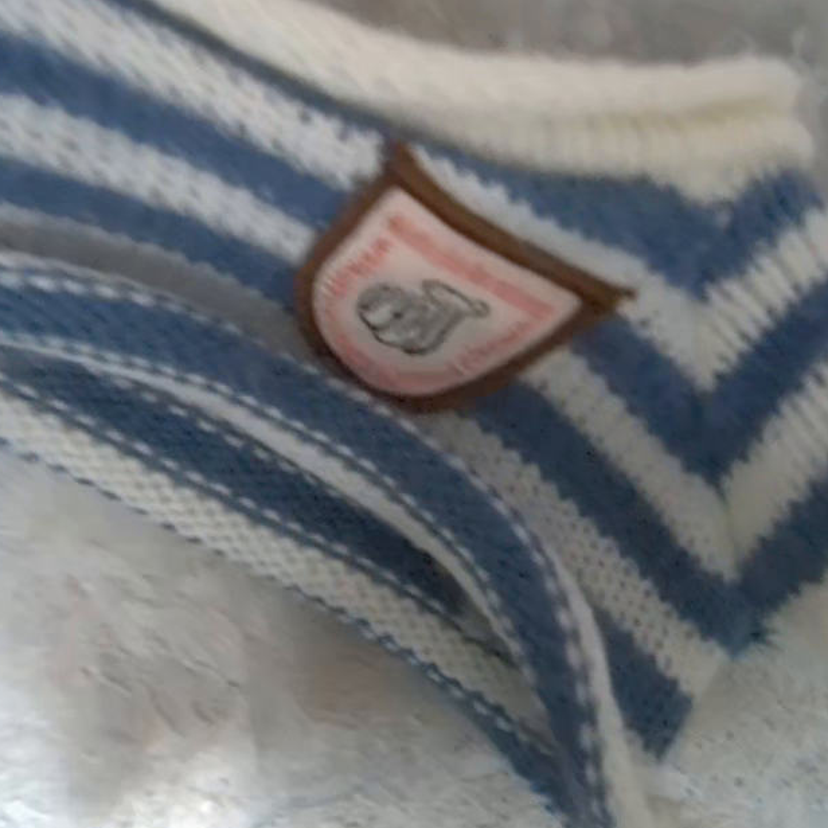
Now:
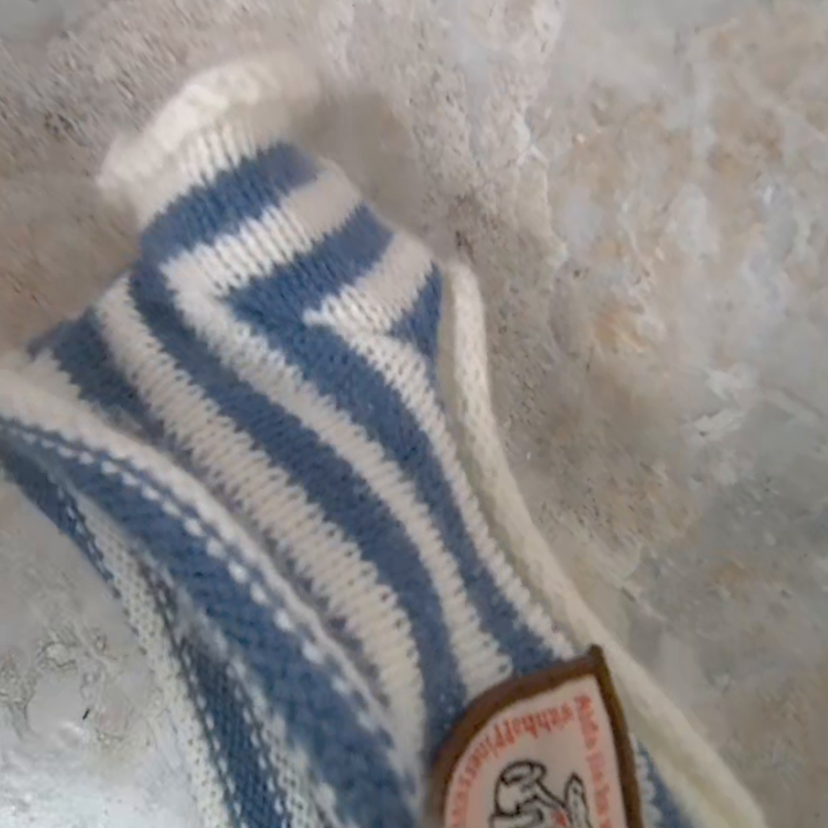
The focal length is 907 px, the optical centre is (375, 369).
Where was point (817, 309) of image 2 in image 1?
out of view
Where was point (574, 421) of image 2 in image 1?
out of view
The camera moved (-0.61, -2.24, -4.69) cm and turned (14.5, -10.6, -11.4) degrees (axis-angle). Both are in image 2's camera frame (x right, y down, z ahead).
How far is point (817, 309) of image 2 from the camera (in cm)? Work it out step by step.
Match in image 1: out of view, so can't triangulate
Estimated depth ≈ 18.3 cm
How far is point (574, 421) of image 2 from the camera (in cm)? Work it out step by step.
Match in image 1: out of view, so can't triangulate
Estimated depth ≈ 18.1 cm
